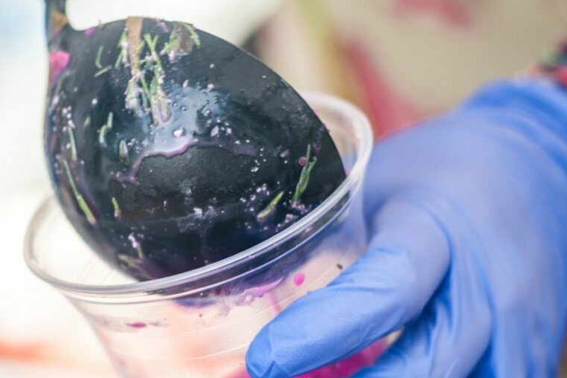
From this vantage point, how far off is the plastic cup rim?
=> ~37.7 centimetres
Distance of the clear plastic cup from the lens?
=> ~40.6 centimetres
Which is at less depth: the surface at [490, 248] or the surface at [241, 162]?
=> the surface at [241, 162]
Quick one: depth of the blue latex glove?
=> ~41.9 centimetres
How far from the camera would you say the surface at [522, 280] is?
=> ~44.1 centimetres
